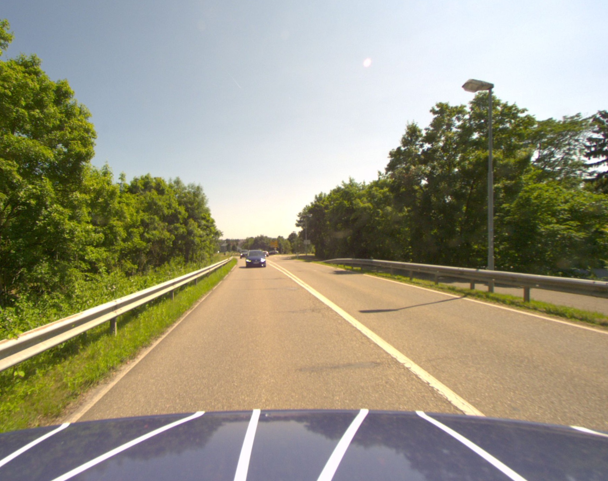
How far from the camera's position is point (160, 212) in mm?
24495

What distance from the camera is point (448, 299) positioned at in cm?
998

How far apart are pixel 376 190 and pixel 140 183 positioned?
23.0 metres

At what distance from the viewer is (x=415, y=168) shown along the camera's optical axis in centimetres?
2276

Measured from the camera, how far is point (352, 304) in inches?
369

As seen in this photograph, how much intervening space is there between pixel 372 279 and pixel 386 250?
16.9 m

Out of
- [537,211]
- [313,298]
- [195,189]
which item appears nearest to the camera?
[313,298]

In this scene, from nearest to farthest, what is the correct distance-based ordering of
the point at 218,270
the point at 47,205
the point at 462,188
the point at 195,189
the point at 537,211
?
the point at 47,205 → the point at 537,211 → the point at 462,188 → the point at 218,270 → the point at 195,189

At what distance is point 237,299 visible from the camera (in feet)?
34.2

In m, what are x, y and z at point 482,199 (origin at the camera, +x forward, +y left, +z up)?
(18.21, -9.02, 2.09)

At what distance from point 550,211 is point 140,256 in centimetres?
2481

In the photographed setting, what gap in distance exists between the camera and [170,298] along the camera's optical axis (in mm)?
9059

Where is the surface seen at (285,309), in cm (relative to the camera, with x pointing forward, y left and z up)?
(873, 56, -190)

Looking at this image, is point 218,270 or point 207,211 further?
point 207,211

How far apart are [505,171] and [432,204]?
180 inches

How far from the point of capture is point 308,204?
64013mm

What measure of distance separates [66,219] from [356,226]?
2819 cm

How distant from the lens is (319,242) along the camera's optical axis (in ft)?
210

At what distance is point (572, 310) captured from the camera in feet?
32.3

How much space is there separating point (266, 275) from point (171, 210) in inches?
543

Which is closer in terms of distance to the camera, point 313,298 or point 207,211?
point 313,298

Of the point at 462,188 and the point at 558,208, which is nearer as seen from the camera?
the point at 558,208

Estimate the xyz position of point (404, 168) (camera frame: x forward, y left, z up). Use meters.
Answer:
(20.60, -5.87, 4.30)
